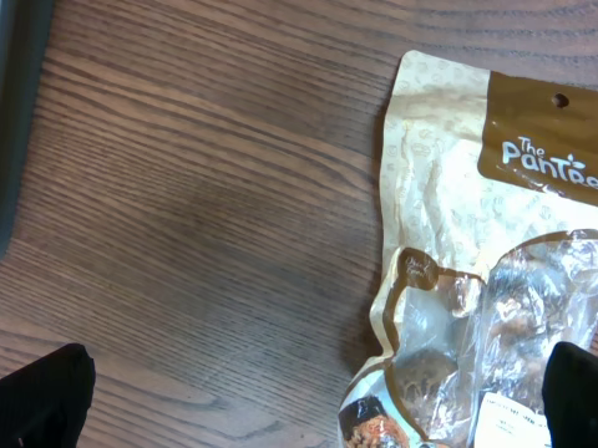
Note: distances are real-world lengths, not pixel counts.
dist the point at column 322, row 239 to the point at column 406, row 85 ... 9.2 cm
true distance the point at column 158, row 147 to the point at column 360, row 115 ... 11.3 cm
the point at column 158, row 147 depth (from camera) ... 22.8 cm
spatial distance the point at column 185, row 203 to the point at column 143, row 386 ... 11.8 cm
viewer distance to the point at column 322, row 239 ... 22.3 cm
